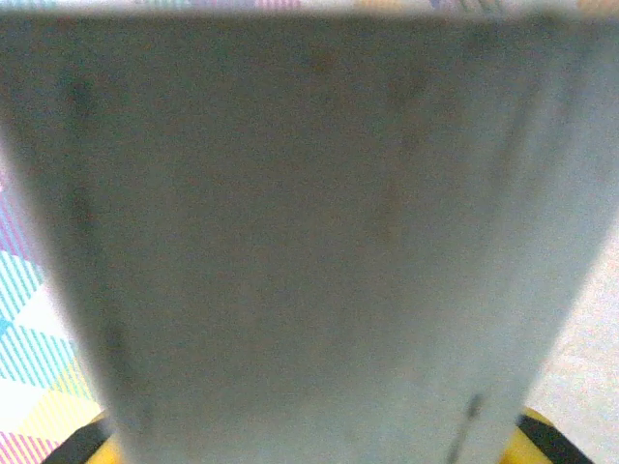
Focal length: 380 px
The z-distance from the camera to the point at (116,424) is 6.1 centimetres.
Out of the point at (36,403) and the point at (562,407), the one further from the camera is the point at (36,403).
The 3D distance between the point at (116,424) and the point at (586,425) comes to 29.8 centimetres.
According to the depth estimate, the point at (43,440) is 57.1 centimetres from the camera.
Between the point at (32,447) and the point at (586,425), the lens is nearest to the point at (586,425).
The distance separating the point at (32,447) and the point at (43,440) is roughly 1.8 centimetres.
